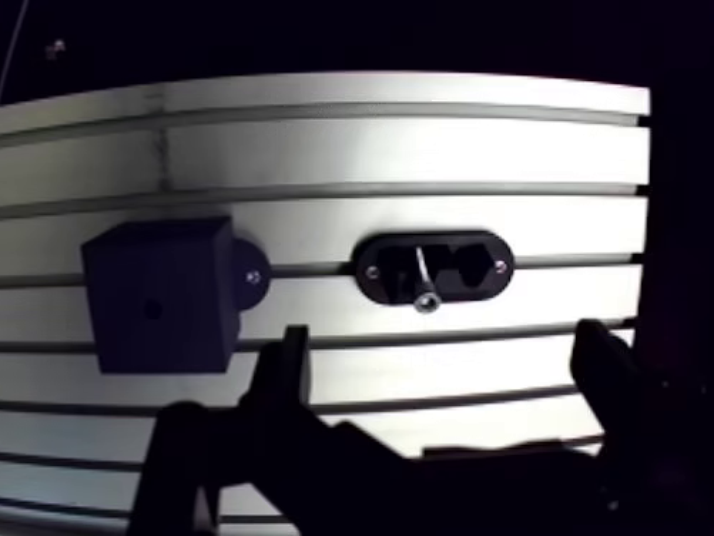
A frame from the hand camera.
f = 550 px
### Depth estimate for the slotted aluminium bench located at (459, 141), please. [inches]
13.2 in from the camera.

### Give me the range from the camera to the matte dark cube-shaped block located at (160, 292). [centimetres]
It's roughly 27.2 cm from the lens.

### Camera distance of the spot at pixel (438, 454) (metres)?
0.388 m from the camera.

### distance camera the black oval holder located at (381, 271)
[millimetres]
Maybe 339 mm.

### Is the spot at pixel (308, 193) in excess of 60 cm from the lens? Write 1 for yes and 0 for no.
0

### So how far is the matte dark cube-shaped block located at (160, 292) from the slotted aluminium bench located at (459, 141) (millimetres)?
Around 201 mm, point to point.

